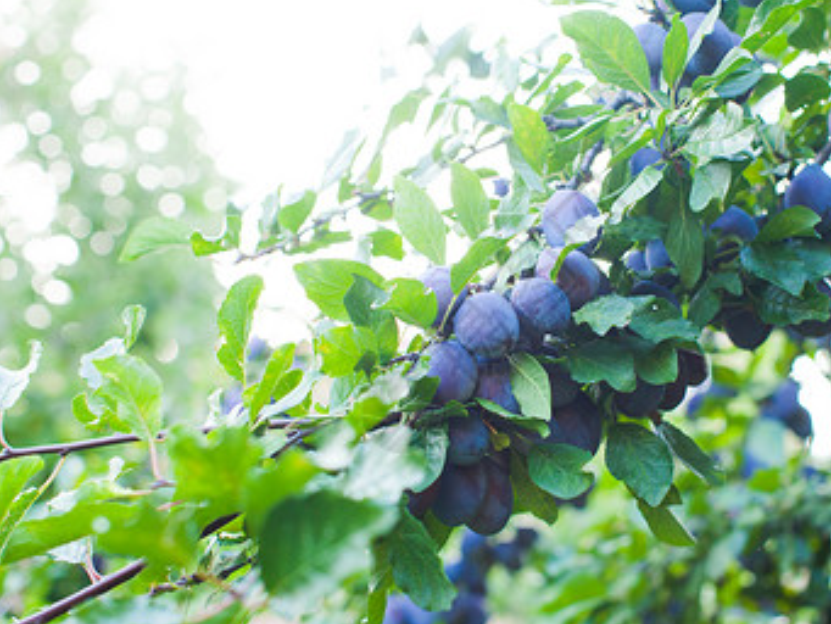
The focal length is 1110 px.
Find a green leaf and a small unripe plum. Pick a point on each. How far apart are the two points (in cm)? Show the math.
Green leaf: at (318, 542), depth ≈ 46.7 cm
Small unripe plum: at (493, 503), depth ≈ 65.0 cm
Gap in the image plane ≈ 7.4 cm
Depth gap = 65.0 - 46.7 = 18.3 cm
Distance = sqrt(gap in the image plane^2 + depth gap^2) = sqrt(7.4^2 + 18.3^2) = 19.7 cm
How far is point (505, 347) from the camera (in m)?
0.634
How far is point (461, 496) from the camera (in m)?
0.635
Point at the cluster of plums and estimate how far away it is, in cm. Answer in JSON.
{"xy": [491, 369], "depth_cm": 65.2}
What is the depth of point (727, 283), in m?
0.710
